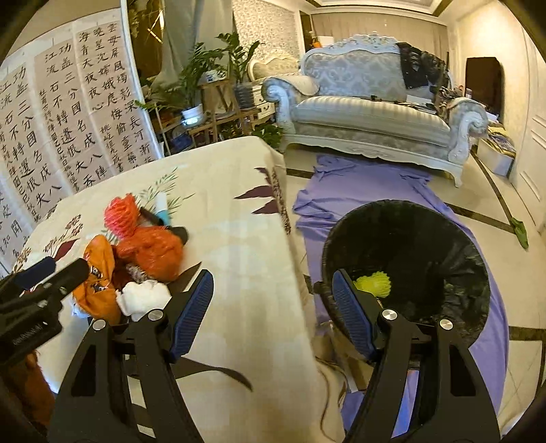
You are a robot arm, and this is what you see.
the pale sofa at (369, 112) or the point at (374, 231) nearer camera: point at (374, 231)
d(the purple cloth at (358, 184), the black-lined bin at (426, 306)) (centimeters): 119.3
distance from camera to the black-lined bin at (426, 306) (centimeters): 25.0
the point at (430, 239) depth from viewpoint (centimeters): 29.8
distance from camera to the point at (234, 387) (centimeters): 10.7
